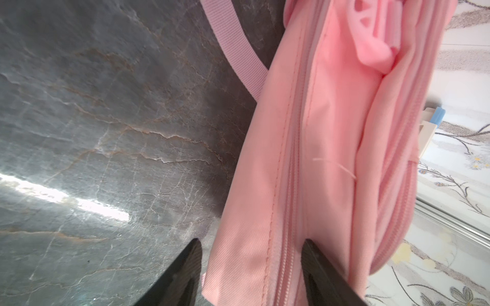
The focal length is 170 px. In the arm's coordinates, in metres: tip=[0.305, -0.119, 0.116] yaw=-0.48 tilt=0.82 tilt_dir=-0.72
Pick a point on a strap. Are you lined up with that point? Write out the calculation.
Strap: at (250, 70)
Where the gripper would land if lowered vertically: (249, 248)
Gap right in the picture ≈ 0.104 m
Gap up in the picture ≈ 0.054 m
Picture right, in the arm's axes = (cos(yaw), sin(yaw)) = (cos(-0.48), sin(-0.48)) = (0.887, -0.462)
Picture up, in the arm's axes = (-sin(yaw), cos(yaw)) = (0.462, 0.887)
Move = gap right · picture right + gap up · picture up = 0.104 · (0.887, -0.462) + 0.054 · (0.462, 0.887) = (0.117, 0.000) m
New position = tip + move = (0.305, -0.119) + (0.117, 0.000) = (0.422, -0.119) m
Length of the move = √(0.117² + 0.000²) = 0.117 m
Lined up (within 0.02 m)? 0.117 ≥ 0.02, so no
